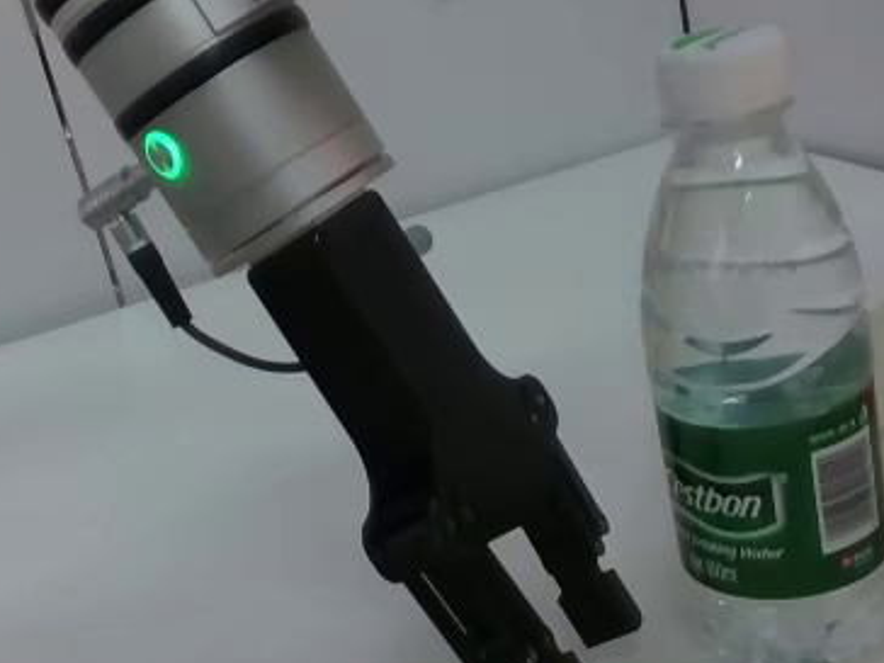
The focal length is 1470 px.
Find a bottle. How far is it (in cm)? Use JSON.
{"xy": [754, 275], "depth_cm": 37.3}
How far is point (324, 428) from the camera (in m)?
0.657
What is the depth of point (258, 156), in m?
0.345
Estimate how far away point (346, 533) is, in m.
0.557
